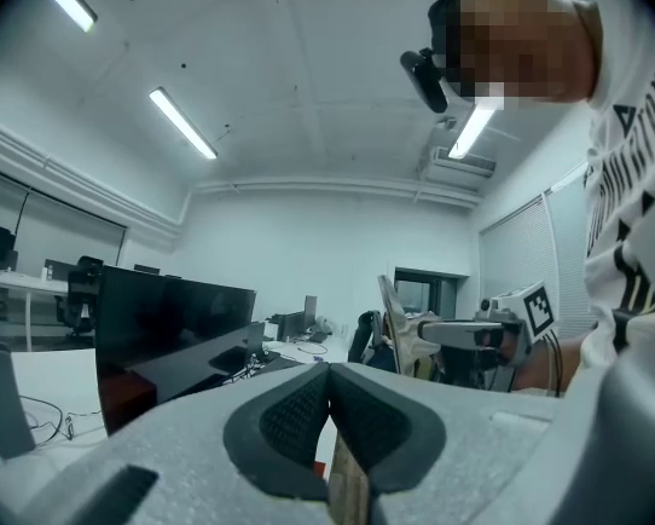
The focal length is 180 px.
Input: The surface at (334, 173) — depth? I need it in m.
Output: 2.69 m from the camera.
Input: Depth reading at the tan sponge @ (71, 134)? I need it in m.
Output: There isn't a tan sponge in this view.
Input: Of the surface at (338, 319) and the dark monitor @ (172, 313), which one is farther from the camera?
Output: The surface at (338, 319) lies farther out.
